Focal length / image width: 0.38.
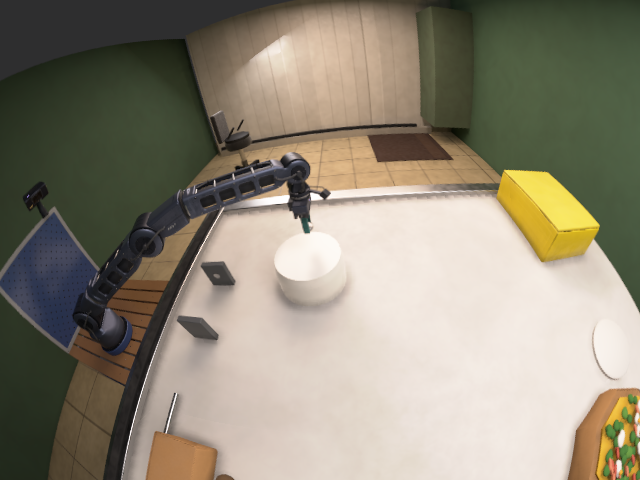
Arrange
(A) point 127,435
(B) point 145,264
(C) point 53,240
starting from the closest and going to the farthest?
1. (A) point 127,435
2. (C) point 53,240
3. (B) point 145,264

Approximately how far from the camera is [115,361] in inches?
28.02

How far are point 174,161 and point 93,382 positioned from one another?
3.572m

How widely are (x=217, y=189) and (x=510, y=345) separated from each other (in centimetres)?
103.7

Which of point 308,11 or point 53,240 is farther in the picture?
point 308,11

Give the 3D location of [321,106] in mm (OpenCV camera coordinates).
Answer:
(29, -2551, 4203)

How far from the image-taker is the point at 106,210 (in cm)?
220.9

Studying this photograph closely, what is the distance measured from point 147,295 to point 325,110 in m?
4.388

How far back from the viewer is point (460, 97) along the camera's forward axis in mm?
3123

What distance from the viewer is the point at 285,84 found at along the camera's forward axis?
391.8 cm

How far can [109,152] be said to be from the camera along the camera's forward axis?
2.182 m

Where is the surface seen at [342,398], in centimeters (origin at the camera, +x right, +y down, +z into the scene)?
(6.5, 45.7, 60.2)

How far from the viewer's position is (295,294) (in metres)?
0.829

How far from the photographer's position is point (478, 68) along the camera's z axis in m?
2.603

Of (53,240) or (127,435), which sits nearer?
(127,435)

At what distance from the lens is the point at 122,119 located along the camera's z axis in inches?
91.01

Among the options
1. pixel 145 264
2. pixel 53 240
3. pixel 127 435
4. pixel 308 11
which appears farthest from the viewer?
pixel 308 11

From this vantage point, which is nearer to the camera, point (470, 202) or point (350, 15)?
point (470, 202)

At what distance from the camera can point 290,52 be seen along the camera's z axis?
348.6cm

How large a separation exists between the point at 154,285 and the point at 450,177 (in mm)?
3407

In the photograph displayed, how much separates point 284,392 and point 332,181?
2.866m

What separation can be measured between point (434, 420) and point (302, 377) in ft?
1.366

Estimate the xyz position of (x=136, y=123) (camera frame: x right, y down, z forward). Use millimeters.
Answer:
(-2697, -1712, 2598)
